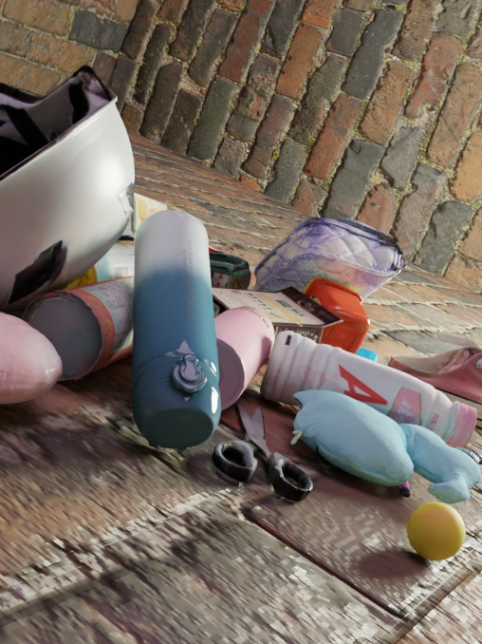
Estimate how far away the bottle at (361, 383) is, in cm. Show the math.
Edge pixels: (266, 363), (476, 423)
Physical span across the view ≈ 20.2 cm
Apparent span = sqrt((476 - 266)^2 + (423 - 363)^2) = 218 px
Focal length ≈ 870 px
Depth = focal length * physical span / apparent span = 870 * 20.2 / 218 = 80.6 cm
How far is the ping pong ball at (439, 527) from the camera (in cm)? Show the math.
Edge pixels: (406, 531), (465, 531)
Physical span across the view ≈ 4.2 cm
Apparent span = 465 - 406 = 59 px
Depth = focal length * physical span / apparent span = 870 * 4.2 / 59 = 61.9 cm
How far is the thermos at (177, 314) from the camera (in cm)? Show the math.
Edge pixels: (176, 210), (176, 449)
Physical span across the view ≈ 18.2 cm
Apparent span = 449 - 210 = 239 px
Depth = focal length * physical span / apparent span = 870 * 18.2 / 239 = 66.3 cm
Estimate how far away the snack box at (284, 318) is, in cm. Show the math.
Edge pixels: (212, 294), (339, 320)
Physical span across the view ≈ 14.5 cm
Apparent span = sqrt((339 - 212)^2 + (320 - 294)^2) = 130 px
Depth = focal length * physical span / apparent span = 870 * 14.5 / 130 = 97.0 cm
